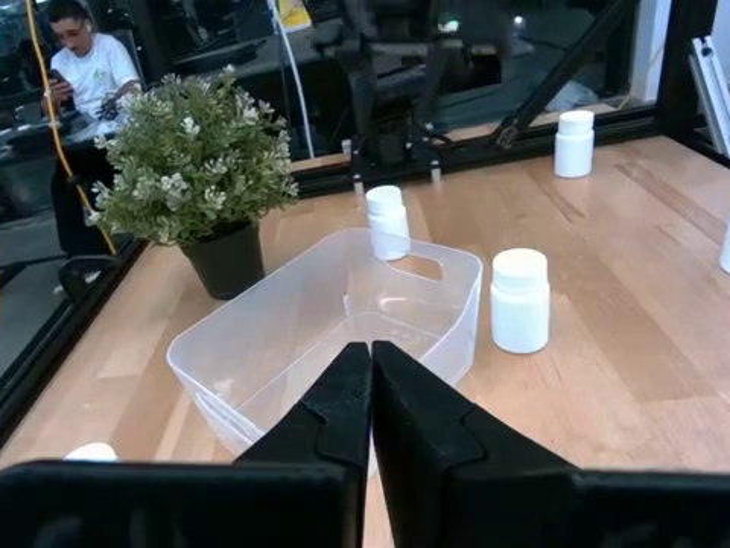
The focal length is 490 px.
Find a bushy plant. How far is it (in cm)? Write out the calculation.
Position in the image: (198, 152)
Endpoints: (116, 170), (287, 142)
Size in the image = sqrt((287 - 116)**2 + (170 - 142)**2) = 173 px
Real size ~ 15.8 cm
Distance from the camera = focal length * real size / size in the image = 490 * 15.8 / 173 = 44.8 cm
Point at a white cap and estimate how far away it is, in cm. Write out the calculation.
Position in the image: (519, 264)
Endpoints: (493, 271), (546, 271)
Size in the image = 546 - 493 = 53 px
Real size ~ 3.5 cm
Distance from the camera = focal length * real size / size in the image = 490 * 3.5 / 53 = 32.4 cm
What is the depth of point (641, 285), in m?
0.400
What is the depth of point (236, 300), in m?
0.361
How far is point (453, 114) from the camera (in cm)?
101.1
